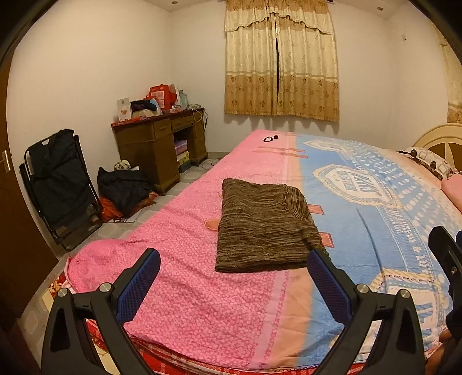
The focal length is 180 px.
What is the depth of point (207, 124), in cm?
233.1
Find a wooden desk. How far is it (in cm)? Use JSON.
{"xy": [156, 147], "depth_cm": 155.6}
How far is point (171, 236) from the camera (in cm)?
33.1
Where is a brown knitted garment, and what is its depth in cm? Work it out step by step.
Pixel: (264, 227)
Edge pixels: (218, 224), (319, 232)
Size in the image = √((319 − 218)² + (232 − 224)²) = 101 px
True size ≈ 18.2 cm
Depth = focal length × true size / size in the image = 180 × 18.2 / 101 = 32.4 cm
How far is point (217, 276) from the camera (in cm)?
25.3
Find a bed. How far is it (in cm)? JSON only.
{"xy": [201, 288], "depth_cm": 23.1}
